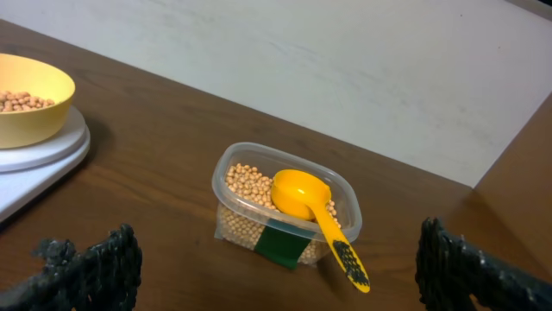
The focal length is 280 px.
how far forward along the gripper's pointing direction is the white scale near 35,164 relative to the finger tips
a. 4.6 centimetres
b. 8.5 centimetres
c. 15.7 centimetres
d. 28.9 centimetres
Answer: c
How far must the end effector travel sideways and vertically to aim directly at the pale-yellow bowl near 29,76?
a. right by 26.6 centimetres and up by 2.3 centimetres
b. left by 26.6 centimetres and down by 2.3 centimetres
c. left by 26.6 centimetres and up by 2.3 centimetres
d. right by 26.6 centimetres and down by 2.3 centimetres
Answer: c
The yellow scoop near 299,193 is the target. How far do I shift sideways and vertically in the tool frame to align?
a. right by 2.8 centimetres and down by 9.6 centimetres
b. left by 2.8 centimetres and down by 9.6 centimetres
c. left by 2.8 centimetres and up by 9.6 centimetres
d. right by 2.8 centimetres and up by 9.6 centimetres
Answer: a
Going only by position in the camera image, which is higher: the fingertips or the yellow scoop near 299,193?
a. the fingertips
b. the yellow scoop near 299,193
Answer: b
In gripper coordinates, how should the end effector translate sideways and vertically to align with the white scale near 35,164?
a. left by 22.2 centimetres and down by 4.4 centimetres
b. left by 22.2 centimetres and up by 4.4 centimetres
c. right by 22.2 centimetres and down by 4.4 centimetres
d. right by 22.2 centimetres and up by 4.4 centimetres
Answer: a
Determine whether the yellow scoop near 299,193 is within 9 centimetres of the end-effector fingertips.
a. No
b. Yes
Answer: a
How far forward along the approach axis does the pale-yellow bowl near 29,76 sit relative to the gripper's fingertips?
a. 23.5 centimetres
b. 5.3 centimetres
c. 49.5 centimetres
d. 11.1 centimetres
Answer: a
